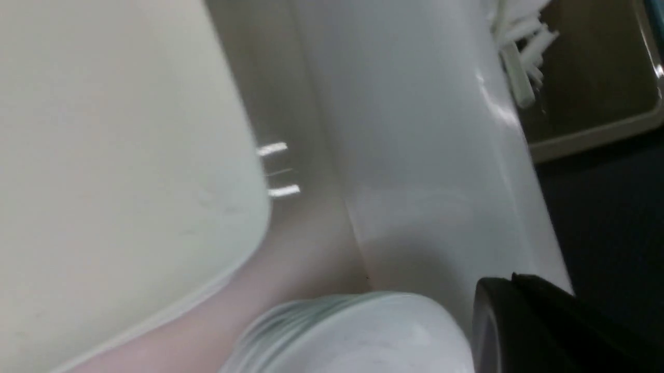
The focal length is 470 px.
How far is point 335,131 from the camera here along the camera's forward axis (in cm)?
32.5

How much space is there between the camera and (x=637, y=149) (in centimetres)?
45.3

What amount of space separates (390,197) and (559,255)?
0.360 ft

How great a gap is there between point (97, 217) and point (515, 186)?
0.196 metres

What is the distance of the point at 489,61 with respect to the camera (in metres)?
0.209

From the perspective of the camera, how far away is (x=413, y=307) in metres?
0.212

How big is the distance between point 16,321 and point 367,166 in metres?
0.204

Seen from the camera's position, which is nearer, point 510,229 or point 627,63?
point 510,229

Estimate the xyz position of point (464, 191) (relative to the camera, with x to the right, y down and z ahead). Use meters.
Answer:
(0.066, 0.000, 0.238)

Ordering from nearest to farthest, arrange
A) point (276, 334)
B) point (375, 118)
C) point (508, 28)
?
point (276, 334) → point (375, 118) → point (508, 28)

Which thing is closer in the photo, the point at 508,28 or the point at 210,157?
the point at 210,157

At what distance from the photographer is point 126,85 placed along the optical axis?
0.766 feet

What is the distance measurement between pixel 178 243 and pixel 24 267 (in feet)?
0.219

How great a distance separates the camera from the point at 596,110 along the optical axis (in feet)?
1.316

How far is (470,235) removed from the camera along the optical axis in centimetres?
24.2

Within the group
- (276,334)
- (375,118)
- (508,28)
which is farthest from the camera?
(508,28)

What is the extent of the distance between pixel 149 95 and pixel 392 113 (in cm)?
13.2

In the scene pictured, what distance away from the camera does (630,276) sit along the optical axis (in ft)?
1.387

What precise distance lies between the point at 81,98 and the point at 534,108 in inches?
14.19

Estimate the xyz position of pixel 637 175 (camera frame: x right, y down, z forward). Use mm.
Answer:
(288, -16, 448)

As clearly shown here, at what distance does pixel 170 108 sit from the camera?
238mm

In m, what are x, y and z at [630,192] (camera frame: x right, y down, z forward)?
(0.277, 0.000, 0.440)
